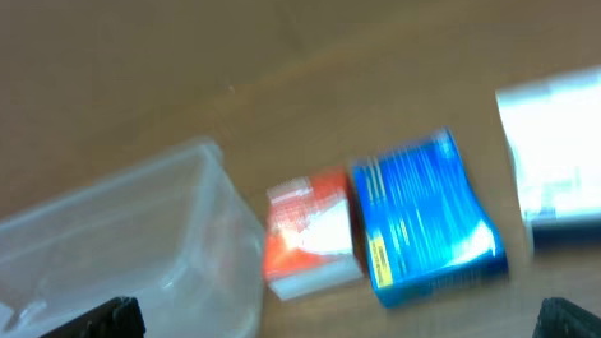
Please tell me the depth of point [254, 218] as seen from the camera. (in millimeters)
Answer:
359 mm
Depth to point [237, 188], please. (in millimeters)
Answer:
449 mm
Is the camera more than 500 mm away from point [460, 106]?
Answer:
no
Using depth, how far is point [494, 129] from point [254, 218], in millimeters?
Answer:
217 mm
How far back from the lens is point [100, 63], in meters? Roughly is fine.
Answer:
0.65 m
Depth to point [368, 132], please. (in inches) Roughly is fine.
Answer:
16 in
